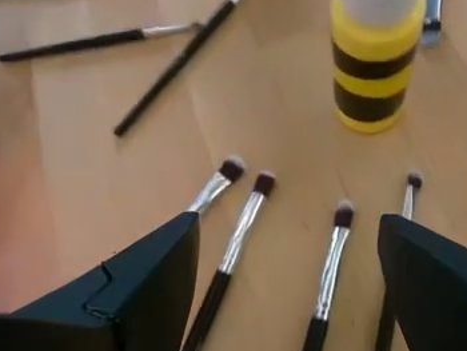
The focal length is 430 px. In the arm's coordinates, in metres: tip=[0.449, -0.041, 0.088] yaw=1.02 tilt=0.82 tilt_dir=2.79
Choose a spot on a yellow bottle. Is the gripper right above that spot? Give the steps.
Yellow bottle: at (378, 26)
Spot straight below the gripper: (316, 288)
Error right in the picture ≈ 0.032 m
Error up in the picture ≈ 0.074 m
Picture right, in the arm's axes = (cos(yaw), sin(yaw)) = (cos(1.02), sin(1.02)) = (0.523, 0.852)
Picture up, in the arm's axes = (-sin(yaw), cos(yaw)) = (-0.852, 0.523)
Move = error right * picture right + error up * picture up = 0.032 * (0.523, 0.852) + 0.074 * (-0.852, 0.523) = (-0.046, 0.066) m
New position = tip + move = (0.449, -0.041) + (-0.046, 0.066) = (0.403, 0.025) m
Length of the move = sqrt((-0.046)^2 + 0.066^2) = 0.080 m
Lined up (within 0.02 m)? 0.080 >= 0.02, so no
